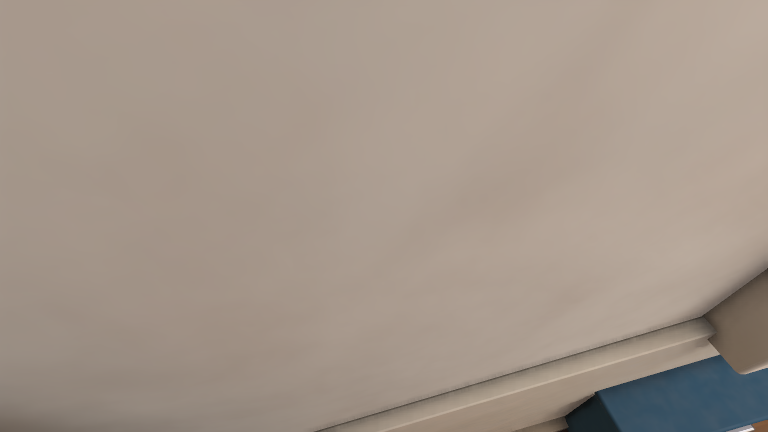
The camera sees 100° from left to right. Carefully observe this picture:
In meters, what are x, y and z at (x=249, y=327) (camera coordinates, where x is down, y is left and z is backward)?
(0.114, 0.137, -0.334)

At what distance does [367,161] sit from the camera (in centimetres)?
21.0

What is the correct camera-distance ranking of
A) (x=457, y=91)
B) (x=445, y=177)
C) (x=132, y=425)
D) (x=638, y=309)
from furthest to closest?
(x=638, y=309)
(x=132, y=425)
(x=445, y=177)
(x=457, y=91)

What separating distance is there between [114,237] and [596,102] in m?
0.325

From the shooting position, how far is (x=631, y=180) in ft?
0.948

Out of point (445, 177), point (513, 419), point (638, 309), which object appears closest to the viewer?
point (445, 177)

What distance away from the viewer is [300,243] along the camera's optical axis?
0.836 ft

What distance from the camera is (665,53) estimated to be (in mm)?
198

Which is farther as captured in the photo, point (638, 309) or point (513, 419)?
point (513, 419)

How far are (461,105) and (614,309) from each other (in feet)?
1.815

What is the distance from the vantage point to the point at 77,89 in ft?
0.476

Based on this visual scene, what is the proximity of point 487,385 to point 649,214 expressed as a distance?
0.551 meters

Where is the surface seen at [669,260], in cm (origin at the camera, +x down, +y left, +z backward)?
(6.1, -39.1, -44.9)

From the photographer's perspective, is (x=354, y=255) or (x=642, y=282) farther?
(x=642, y=282)

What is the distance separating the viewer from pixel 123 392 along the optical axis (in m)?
0.382

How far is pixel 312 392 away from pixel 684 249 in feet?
1.897

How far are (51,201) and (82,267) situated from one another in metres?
0.063

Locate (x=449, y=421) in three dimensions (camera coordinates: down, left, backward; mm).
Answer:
(511, -163, -814)

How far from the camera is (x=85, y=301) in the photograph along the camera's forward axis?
0.250 metres

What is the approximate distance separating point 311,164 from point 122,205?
0.373 feet

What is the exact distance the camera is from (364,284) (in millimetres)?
321

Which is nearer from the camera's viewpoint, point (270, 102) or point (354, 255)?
point (270, 102)

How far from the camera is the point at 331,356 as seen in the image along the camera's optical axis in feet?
1.442
